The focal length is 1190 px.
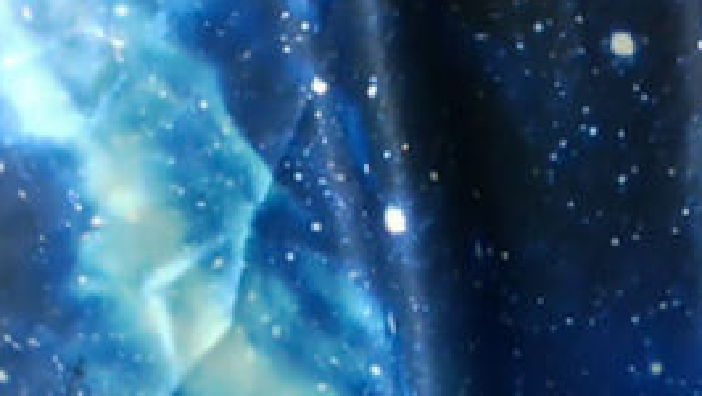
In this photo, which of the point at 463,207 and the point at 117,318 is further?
the point at 117,318

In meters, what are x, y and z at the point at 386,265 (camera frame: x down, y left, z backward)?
(0.022, -0.012, -0.390)

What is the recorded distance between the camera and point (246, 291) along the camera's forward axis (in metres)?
0.41

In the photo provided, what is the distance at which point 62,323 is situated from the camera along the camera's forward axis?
418 millimetres

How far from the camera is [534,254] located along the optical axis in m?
0.41

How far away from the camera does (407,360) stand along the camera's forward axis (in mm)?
384

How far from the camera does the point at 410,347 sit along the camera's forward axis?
0.38m

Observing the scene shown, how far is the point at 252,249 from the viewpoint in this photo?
0.41 metres

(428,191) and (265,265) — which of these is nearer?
(428,191)

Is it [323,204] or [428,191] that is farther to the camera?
[323,204]

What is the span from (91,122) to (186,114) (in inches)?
1.29

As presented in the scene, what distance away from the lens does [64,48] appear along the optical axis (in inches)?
16.14

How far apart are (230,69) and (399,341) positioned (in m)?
0.11

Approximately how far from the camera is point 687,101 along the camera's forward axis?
39.9 cm

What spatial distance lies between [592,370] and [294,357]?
10.4 cm

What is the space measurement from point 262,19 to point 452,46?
65 millimetres

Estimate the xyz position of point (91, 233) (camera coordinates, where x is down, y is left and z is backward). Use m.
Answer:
(0.012, 0.090, -0.414)

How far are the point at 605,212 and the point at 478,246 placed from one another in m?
0.05

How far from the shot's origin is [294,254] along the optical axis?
41.2cm

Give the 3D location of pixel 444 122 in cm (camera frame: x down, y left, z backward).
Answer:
(-2.4, -3.0, -38.8)

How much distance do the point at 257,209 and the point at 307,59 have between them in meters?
0.05
